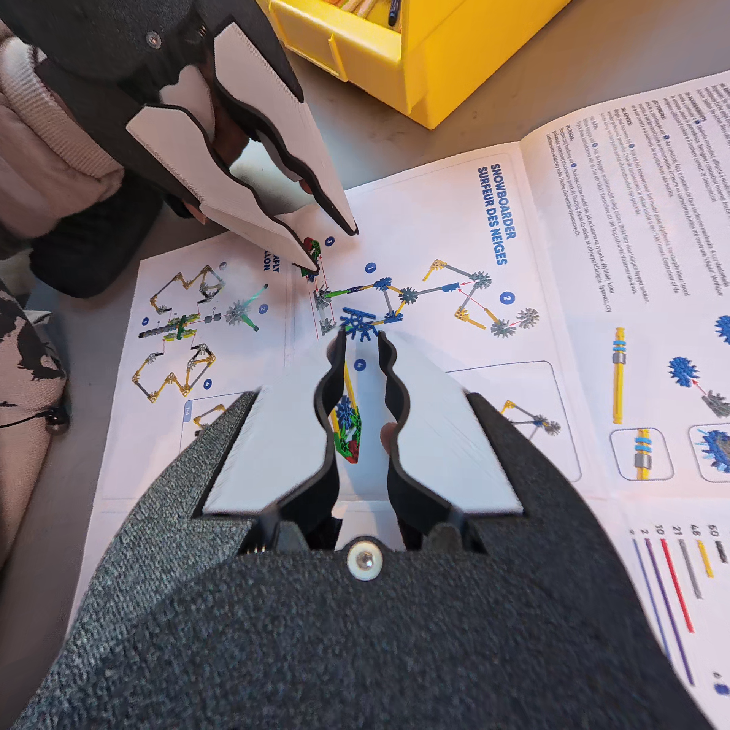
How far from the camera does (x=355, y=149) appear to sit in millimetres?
212

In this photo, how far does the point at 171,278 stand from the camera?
23.8cm

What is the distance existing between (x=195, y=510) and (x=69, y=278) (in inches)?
12.09

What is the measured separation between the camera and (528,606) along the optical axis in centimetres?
4.7

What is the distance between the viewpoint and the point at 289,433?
82 mm

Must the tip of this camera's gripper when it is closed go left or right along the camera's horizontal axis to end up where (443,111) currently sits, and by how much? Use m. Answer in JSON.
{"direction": "right", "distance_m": 0.047}

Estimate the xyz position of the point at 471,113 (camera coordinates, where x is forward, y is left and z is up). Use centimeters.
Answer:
(18.9, -6.6, 15.5)

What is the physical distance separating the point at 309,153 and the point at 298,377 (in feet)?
0.417

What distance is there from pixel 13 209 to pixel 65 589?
0.270m

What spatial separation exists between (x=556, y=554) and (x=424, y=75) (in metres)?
0.211

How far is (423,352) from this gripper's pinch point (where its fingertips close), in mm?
32

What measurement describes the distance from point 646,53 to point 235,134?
23.4 cm

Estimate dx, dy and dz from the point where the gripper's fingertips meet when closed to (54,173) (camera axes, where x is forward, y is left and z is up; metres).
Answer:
(0.058, 0.214, 0.117)

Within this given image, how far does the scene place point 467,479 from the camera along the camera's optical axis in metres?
0.070

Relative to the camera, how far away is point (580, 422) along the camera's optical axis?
5.06 inches

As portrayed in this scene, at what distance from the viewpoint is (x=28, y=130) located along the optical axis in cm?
19.4

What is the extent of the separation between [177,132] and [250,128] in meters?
0.045

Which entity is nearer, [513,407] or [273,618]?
[273,618]

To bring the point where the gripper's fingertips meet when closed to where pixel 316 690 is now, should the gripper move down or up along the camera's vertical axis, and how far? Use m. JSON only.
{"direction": "down", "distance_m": 0.056}

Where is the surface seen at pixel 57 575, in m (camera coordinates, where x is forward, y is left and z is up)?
(0.196, 0.197, -0.135)

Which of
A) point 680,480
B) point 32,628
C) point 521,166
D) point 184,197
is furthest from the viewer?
point 32,628

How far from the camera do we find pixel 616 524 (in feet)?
0.380

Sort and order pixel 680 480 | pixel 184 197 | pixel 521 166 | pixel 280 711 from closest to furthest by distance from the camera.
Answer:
pixel 280 711
pixel 680 480
pixel 184 197
pixel 521 166

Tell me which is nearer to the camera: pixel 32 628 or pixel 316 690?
pixel 316 690

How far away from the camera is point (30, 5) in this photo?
4.64 inches

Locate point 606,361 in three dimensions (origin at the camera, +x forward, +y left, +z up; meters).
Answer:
(0.131, -0.103, 0.001)

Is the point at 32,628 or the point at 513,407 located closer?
the point at 513,407
